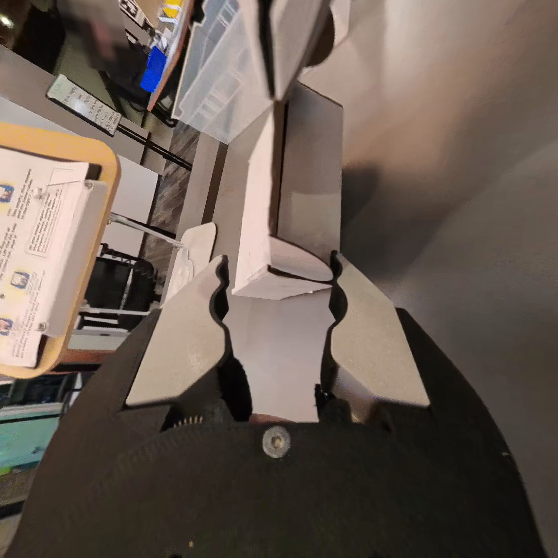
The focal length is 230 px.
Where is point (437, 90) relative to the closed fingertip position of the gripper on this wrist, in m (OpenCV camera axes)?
(0.121, -0.129, 0.028)

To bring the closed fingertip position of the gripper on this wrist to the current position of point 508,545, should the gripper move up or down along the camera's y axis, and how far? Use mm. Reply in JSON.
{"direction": "down", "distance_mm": 61}

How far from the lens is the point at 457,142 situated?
0.529 feet

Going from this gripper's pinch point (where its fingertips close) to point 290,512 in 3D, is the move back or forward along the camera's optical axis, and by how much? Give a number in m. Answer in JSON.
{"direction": "back", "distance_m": 0.111}

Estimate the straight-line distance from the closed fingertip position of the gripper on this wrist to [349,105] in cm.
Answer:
20.4

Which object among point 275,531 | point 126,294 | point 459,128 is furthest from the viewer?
point 126,294

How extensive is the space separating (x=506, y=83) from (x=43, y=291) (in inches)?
19.73

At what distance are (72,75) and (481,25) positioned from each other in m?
7.354

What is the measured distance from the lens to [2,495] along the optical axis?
2285 millimetres

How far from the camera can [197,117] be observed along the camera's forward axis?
39.3 centimetres

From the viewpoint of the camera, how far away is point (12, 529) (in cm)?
195.9

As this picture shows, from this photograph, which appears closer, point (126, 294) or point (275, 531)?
point (275, 531)

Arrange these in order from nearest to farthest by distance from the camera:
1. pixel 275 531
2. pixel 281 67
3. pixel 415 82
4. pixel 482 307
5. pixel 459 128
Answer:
pixel 275 531 → pixel 281 67 → pixel 482 307 → pixel 459 128 → pixel 415 82

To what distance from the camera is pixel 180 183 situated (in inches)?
137.23

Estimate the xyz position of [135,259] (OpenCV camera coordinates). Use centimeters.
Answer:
(-114.7, -15.7, 187.6)

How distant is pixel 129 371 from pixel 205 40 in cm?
62.1

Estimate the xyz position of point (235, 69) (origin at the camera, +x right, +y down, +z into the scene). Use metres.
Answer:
(-0.058, -0.279, 0.311)

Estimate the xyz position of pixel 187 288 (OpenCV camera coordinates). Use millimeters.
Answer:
(-40, 4, 102)

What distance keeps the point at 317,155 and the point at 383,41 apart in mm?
203

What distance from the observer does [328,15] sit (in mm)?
133

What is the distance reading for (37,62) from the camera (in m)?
4.781

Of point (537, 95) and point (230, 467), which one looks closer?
point (230, 467)

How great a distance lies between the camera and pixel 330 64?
28.0 cm

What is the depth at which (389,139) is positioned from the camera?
0.201 m

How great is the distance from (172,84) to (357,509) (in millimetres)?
2722

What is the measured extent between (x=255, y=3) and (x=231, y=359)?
131 mm

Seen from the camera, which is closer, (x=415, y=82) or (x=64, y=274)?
(x=415, y=82)
